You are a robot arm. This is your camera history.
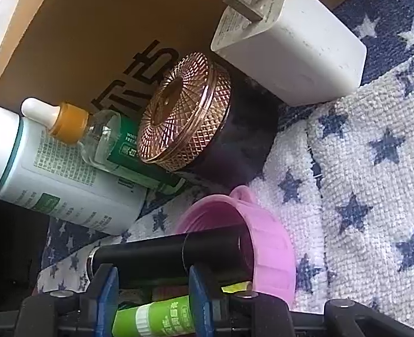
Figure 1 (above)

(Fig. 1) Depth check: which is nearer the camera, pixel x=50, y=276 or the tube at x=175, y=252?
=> The tube at x=175, y=252
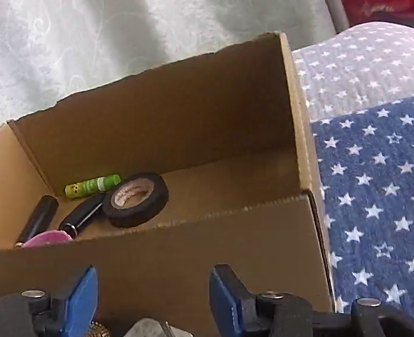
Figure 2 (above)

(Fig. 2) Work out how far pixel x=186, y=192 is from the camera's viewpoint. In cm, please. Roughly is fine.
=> 41 cm
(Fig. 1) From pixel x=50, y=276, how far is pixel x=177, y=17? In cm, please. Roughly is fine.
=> 25 cm
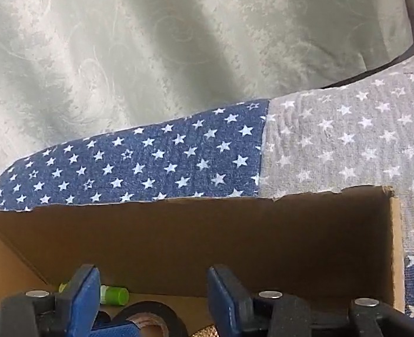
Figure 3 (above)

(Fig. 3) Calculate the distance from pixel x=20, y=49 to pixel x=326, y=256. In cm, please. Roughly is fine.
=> 46 cm
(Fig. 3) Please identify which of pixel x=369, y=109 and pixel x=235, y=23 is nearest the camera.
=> Pixel x=369, y=109
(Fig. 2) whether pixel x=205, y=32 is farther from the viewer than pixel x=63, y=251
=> Yes
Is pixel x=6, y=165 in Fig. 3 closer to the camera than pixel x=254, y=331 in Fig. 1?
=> No
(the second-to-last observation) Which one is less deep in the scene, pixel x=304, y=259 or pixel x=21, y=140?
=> Pixel x=304, y=259
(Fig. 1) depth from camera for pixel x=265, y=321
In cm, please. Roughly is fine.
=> 9 cm
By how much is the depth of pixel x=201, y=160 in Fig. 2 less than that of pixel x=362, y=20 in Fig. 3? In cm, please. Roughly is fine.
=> 53 cm
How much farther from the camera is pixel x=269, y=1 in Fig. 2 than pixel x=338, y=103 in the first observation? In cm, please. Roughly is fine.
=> 94 cm
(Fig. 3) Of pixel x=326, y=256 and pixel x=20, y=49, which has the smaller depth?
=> Pixel x=326, y=256
